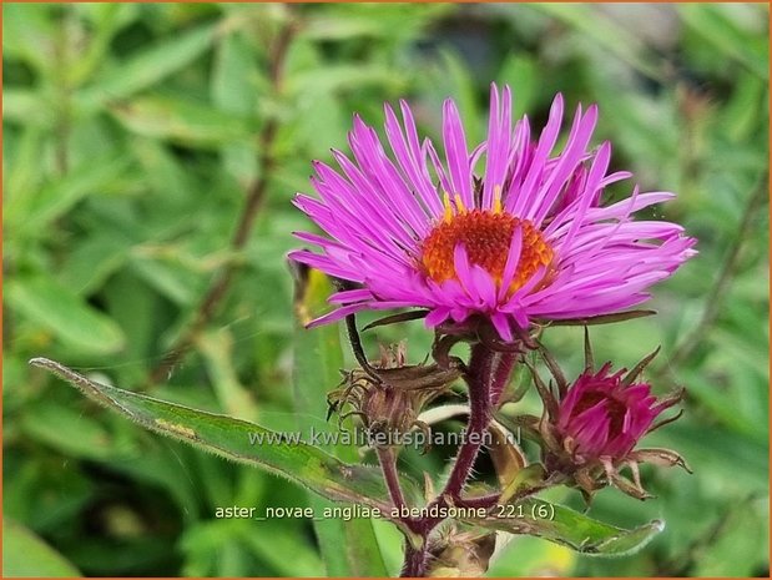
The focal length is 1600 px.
sensor-to-green leaf at column 236, row 440 distance:
16.0 centimeters
Euclidean the orange disc floret at column 484, row 246–the purple stem at column 469, row 448:
2.0 centimeters
lens-to-flower bud at column 601, row 425 distance:
15.0 centimeters
distance camera to the pink aster flower at column 485, row 223:
16.3 centimeters
depth to the purple stem at column 469, row 448:
15.7 centimeters
3D dist the pink aster flower at column 485, row 223 to the green leaf at column 236, row 440:
3.3 centimeters
range to the surface at column 329, row 211:
15.2 centimeters
sensor-to-orange disc floret distance:
16.1 centimeters
